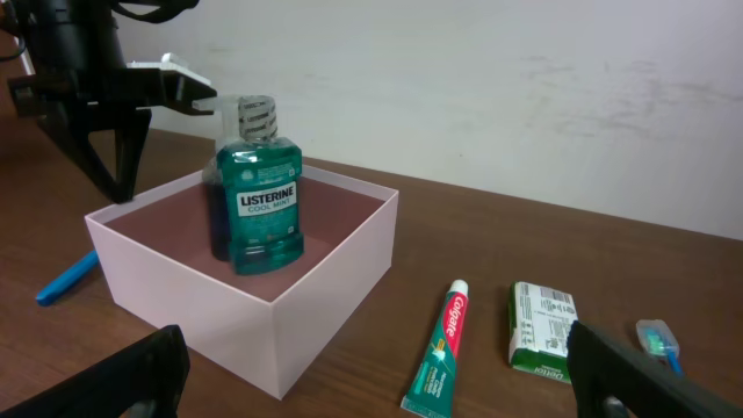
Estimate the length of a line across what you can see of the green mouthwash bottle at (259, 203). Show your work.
Real span ≈ 16.8 cm
Edge pixels: (257, 96), (261, 271)
Span in pixels = √((261 − 257)² + (271 − 96)²) = 175 px
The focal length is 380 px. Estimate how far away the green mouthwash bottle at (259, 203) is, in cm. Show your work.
Distance = focal length × real span / span in pixels = 380 × 16.8 / 175 = 36.5 cm
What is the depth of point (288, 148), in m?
0.35
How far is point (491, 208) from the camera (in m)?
0.56
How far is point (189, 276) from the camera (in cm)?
24.9
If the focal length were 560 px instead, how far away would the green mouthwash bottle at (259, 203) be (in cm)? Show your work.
Distance = focal length × real span / span in pixels = 560 × 16.8 / 175 = 53.8 cm
